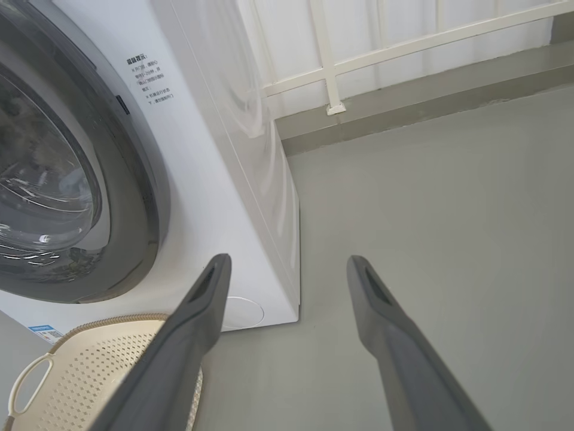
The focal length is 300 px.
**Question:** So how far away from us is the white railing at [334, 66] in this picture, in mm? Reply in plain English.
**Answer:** From the lens, the white railing at [334, 66] is about 960mm away.

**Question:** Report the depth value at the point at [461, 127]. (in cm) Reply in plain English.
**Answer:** The camera is separated from the point at [461, 127] by 86.7cm.

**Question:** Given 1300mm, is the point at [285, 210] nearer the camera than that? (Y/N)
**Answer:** Y.

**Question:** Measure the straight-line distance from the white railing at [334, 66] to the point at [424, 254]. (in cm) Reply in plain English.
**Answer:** Taking depth into account, the white railing at [334, 66] and the point at [424, 254] are 68.7cm apart.

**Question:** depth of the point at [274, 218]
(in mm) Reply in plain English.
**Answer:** The z-distance from the camera to the point at [274, 218] is 516mm.

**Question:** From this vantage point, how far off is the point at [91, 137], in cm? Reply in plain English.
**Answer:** Along the camera's viewing axis, the point at [91, 137] is 28.4cm out.

